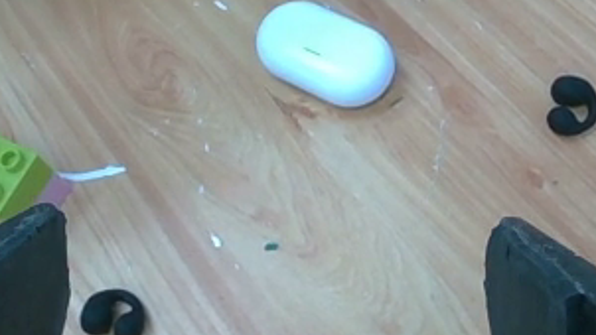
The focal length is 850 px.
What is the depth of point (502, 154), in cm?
37.1
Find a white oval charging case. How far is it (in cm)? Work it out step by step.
Pixel: (326, 54)
Edge pixels: (261, 22), (389, 84)
Span in the image = √((389 - 261)² + (84 - 22)²) = 142 px
True span ≈ 6.7 cm
Depth = focal length × true span / span in the image = 850 × 6.7 / 142 = 40.1 cm
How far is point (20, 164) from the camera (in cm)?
35.6
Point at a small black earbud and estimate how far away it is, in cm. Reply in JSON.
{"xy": [571, 91], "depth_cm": 36.9}
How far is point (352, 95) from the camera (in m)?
0.376
